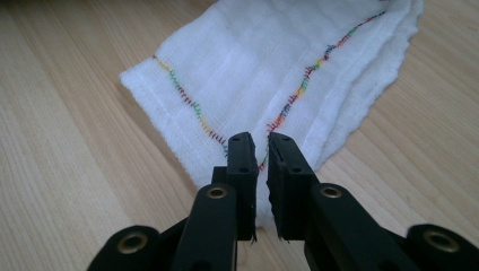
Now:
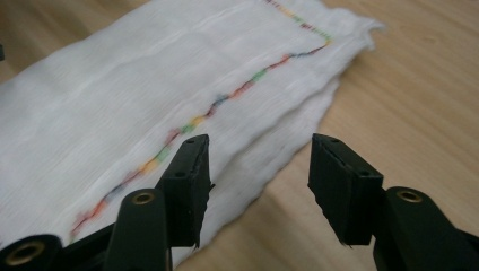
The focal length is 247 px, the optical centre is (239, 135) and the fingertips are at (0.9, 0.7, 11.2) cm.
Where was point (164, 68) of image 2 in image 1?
[292, 22]
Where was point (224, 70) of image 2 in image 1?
[328, 27]
